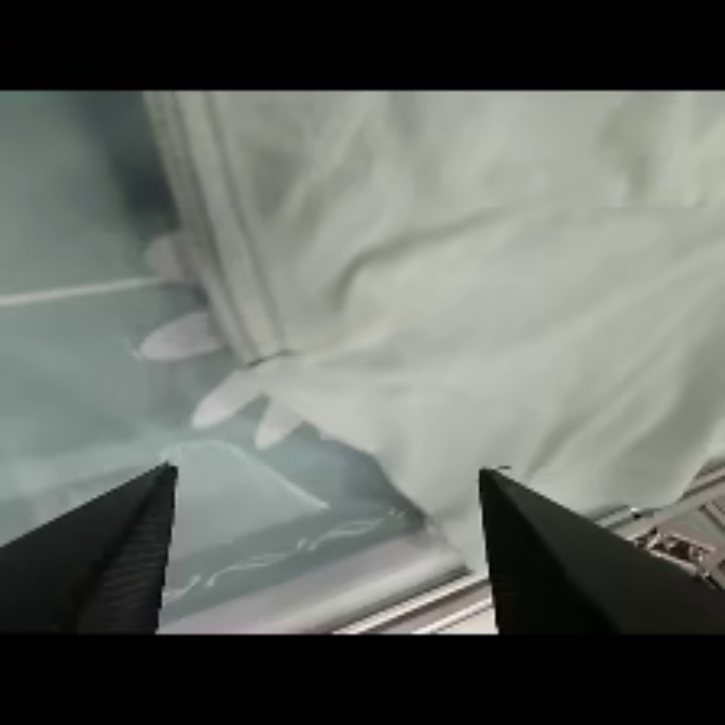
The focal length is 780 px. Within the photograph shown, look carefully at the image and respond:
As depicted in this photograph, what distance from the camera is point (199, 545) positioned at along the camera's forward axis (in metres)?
0.22

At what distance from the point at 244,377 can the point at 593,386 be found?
0.15 meters

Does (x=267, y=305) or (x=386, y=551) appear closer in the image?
(x=267, y=305)

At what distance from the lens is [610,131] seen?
18.3 centimetres

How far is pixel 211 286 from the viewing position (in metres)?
0.15

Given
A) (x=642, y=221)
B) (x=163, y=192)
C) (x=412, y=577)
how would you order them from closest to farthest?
1. (x=163, y=192)
2. (x=642, y=221)
3. (x=412, y=577)

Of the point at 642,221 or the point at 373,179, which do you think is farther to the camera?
the point at 642,221

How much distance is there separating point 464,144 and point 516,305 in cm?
6.6

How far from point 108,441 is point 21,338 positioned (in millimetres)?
38

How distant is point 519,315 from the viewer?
0.726 feet

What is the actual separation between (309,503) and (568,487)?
0.14 metres

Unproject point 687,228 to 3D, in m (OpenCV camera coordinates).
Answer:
(0.106, -0.044, 0.235)

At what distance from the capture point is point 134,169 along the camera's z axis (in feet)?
0.42

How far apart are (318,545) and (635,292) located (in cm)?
13.1

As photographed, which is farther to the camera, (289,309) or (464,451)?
(464,451)

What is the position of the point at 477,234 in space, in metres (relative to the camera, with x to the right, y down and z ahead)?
(0.033, -0.033, 0.185)

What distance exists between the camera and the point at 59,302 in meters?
0.14

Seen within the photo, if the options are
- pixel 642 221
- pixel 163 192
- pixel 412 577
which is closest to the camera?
pixel 163 192

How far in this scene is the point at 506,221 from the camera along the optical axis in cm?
18.8

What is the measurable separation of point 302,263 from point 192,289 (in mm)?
24

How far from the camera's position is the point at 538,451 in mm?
294

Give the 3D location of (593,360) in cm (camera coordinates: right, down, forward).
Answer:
(8.8, -0.5, 26.7)

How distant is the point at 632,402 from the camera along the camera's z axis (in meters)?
0.31
